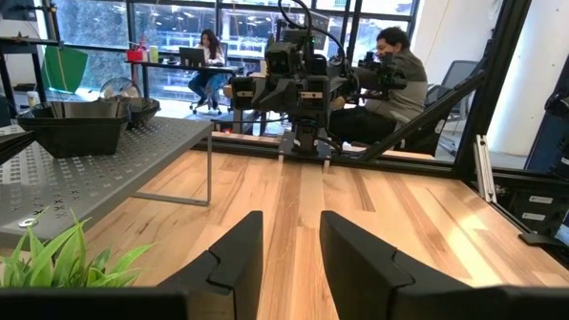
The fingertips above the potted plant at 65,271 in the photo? Yes.
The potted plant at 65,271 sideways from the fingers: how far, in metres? Left 0.109 metres.
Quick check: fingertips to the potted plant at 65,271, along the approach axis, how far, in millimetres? Approximately 28 millimetres.
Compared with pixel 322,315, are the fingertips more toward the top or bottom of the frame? Top.
